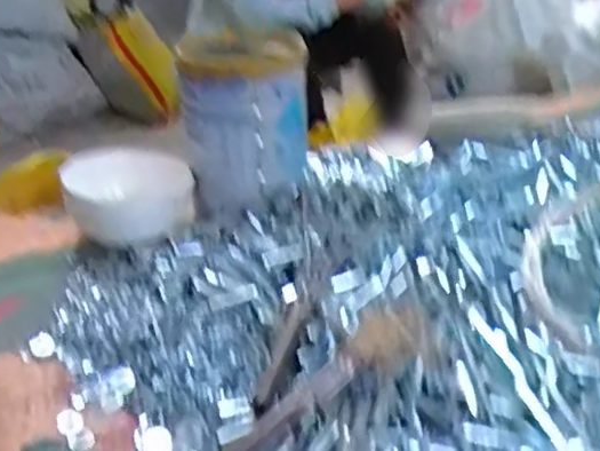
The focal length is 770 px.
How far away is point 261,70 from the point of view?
740 millimetres

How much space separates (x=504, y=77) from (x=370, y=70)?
35.5 centimetres

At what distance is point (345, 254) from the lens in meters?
0.660

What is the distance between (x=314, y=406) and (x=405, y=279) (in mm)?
176

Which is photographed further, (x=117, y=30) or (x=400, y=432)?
(x=117, y=30)

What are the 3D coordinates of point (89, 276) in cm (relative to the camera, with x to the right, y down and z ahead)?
(-19.6, 4.7, 71.2)

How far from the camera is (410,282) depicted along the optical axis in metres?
0.659

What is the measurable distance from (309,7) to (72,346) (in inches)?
52.96

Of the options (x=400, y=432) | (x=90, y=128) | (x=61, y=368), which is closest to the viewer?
(x=400, y=432)

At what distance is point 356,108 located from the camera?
167.0cm

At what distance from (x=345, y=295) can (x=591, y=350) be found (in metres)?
0.191

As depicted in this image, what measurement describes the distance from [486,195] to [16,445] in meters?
0.506

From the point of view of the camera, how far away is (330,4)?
5.974ft

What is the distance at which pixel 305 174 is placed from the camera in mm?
803

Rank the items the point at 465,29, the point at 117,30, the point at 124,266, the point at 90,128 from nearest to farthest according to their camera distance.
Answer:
the point at 124,266 → the point at 465,29 → the point at 90,128 → the point at 117,30

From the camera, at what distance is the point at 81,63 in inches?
105.19

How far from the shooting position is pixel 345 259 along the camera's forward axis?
0.655 metres

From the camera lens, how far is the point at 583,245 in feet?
2.359

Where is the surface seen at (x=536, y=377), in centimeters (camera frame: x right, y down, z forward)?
(17.6, 11.3, 58.0)

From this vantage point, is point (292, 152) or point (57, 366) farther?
point (292, 152)

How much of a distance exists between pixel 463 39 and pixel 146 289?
1.405m

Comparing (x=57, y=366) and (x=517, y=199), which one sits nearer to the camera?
(x=57, y=366)

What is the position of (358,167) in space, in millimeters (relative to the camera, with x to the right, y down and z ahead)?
(69, -68, 910)
